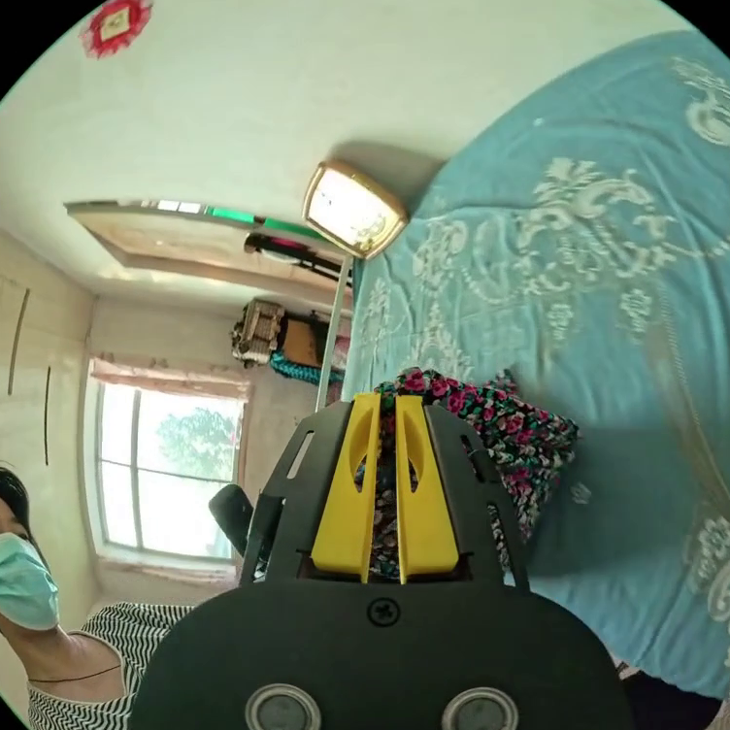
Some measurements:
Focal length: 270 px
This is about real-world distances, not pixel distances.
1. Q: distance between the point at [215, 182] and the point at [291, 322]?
172.8 centimeters
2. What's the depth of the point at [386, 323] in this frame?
91.1 centimeters
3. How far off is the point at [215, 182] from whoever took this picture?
94.0 centimeters
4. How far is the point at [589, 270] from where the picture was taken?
29.4 centimeters
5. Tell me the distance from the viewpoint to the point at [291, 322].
262.6 centimeters
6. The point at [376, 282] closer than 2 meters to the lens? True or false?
true
